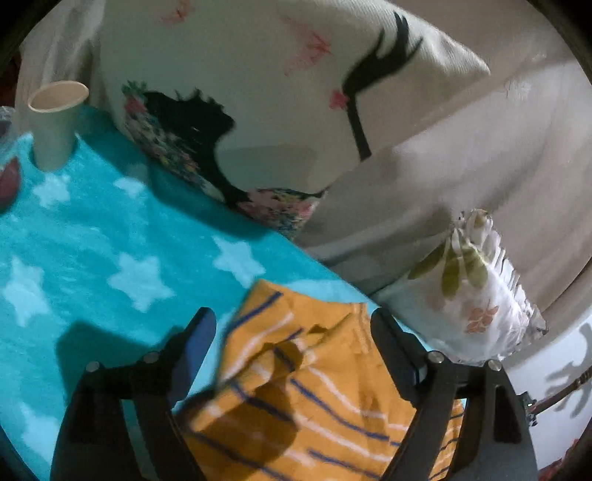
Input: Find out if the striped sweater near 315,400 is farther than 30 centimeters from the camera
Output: no
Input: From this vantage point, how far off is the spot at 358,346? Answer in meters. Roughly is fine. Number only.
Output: 0.23
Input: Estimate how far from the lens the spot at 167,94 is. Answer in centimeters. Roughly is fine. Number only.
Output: 13
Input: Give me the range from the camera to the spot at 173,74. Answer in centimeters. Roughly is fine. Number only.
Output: 12
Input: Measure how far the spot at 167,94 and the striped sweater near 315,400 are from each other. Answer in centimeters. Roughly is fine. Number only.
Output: 27
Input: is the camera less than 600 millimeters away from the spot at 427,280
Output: yes
